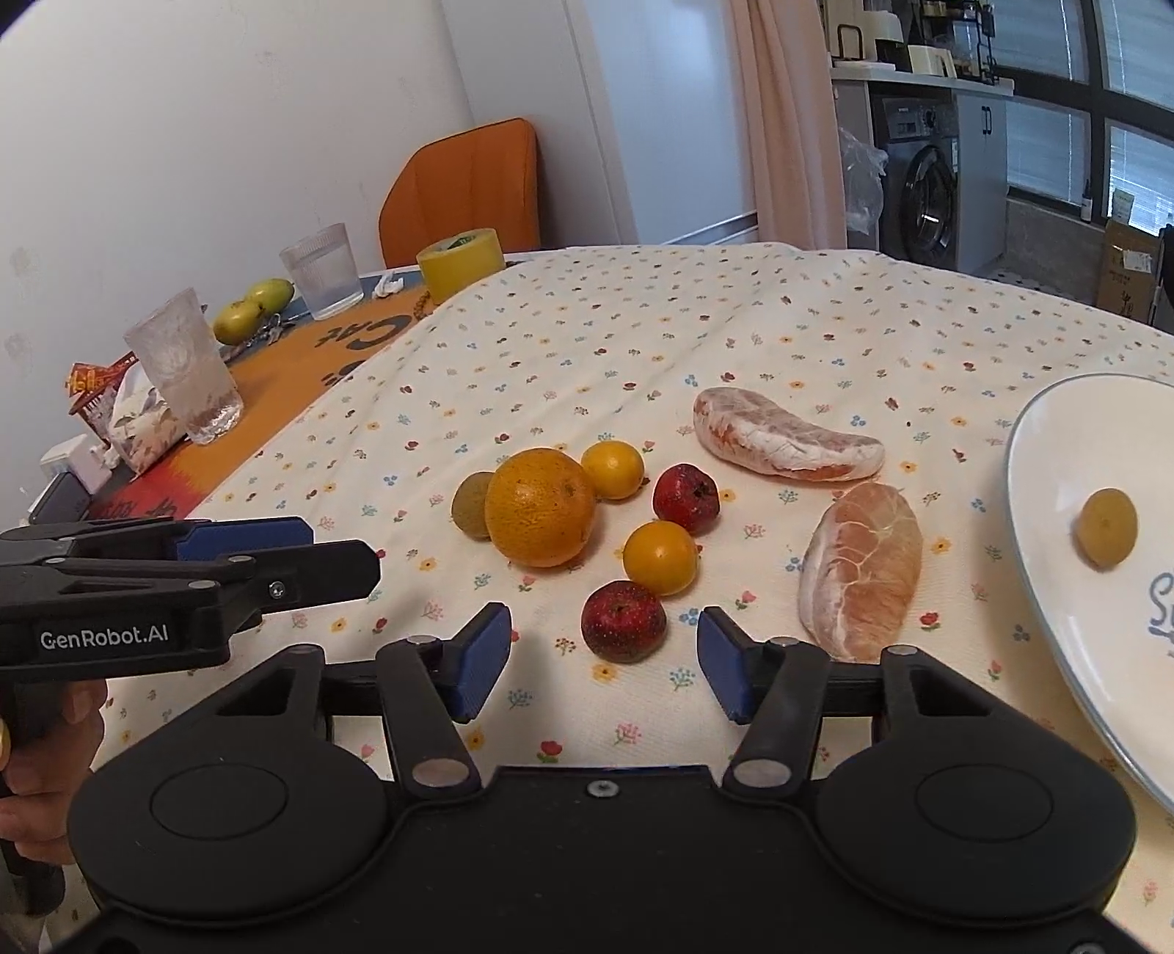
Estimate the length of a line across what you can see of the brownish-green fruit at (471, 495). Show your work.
Physical size ≈ 2.6 cm
Endpoints: (469, 537), (473, 473)
Size in pixels = √((473 − 469)² + (537 − 473)²) = 64 px
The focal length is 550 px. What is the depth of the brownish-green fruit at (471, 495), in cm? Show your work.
Depth = focal length × physical size / size in pixels = 550 × 2.6 / 64 = 22.3 cm
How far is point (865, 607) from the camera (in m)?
0.145
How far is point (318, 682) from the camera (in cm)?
7.4
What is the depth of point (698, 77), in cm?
80.9
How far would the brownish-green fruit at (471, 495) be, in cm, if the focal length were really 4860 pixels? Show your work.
Depth = focal length × physical size / size in pixels = 4860 × 2.6 / 64 = 197.4 cm
